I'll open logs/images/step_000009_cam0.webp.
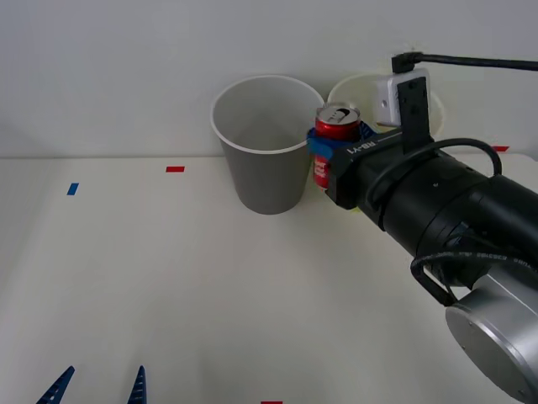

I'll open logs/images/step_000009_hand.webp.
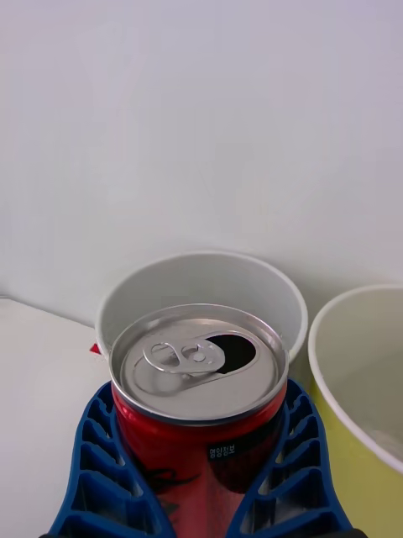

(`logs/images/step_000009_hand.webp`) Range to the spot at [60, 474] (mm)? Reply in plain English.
From the look of it, the spot at [60, 474] is 415 mm from the camera.
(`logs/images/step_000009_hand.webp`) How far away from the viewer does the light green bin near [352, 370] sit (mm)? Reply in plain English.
The light green bin near [352, 370] is at a depth of 356 mm.
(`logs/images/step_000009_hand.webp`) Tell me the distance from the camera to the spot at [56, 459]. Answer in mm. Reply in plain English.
Looking through the camera, the spot at [56, 459] is about 431 mm away.
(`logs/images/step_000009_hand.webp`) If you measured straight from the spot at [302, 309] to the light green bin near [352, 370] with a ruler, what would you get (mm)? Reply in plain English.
The light green bin near [352, 370] lies at a distance from the spot at [302, 309] of about 107 mm.
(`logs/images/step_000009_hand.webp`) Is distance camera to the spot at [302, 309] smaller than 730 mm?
yes
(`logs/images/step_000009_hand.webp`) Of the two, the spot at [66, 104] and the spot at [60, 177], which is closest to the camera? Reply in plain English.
The nearer to the camera, of the spot at [66, 104] and the spot at [60, 177], is the spot at [66, 104].
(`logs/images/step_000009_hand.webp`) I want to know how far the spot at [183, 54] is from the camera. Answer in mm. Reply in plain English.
The camera sees the spot at [183, 54] at a depth of 323 mm.
